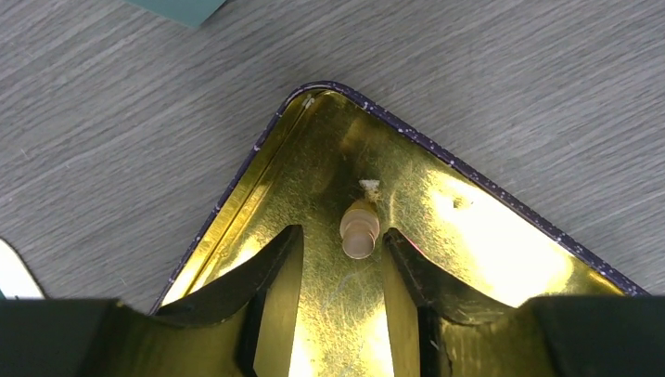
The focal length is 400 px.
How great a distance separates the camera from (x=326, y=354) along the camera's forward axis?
186 mm

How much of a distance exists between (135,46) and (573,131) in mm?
185

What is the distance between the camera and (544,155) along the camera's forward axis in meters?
0.163

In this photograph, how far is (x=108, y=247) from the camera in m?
0.190

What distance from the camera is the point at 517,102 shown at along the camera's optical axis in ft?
0.524

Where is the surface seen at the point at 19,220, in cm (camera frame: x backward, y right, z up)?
(-19.1, -14.6, -1.5)

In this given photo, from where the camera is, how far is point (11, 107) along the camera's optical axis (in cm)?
18.0

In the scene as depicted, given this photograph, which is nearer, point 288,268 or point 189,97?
point 288,268

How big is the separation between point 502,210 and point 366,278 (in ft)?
0.212

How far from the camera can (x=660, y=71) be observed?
0.152 meters

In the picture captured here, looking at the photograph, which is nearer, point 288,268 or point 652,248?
point 288,268

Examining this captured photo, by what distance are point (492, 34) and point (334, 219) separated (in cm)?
9.8

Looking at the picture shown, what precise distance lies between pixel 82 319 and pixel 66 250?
7.49 inches

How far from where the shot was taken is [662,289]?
169mm

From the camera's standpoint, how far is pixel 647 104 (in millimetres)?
155

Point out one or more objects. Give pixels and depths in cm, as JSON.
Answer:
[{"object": "gold tray", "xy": [488, 224], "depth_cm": 16.7}]

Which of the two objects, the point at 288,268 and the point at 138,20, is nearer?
the point at 288,268

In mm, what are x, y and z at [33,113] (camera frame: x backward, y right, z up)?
(-180, -131, 33)
